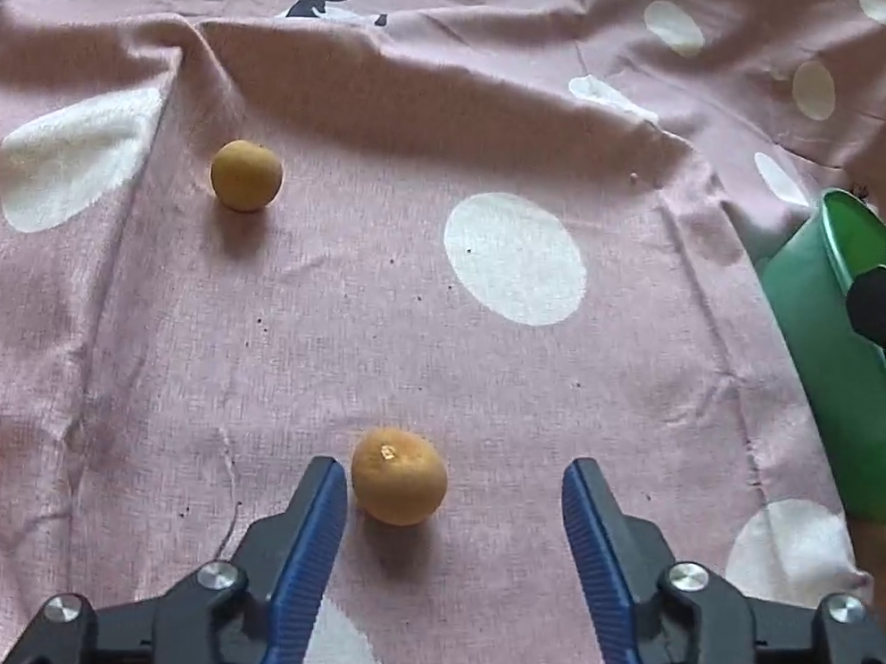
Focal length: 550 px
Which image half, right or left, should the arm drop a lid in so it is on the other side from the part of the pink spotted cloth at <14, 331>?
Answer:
Right
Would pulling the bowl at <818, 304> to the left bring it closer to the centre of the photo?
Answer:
Yes
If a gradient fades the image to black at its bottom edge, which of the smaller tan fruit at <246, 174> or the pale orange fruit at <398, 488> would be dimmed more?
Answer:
The pale orange fruit
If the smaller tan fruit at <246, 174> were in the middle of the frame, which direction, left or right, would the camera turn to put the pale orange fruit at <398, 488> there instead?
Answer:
Right
